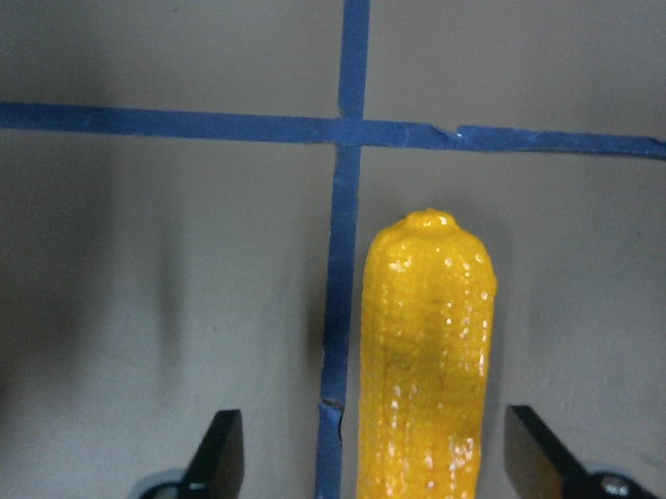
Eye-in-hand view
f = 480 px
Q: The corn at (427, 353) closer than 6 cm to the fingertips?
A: Yes.
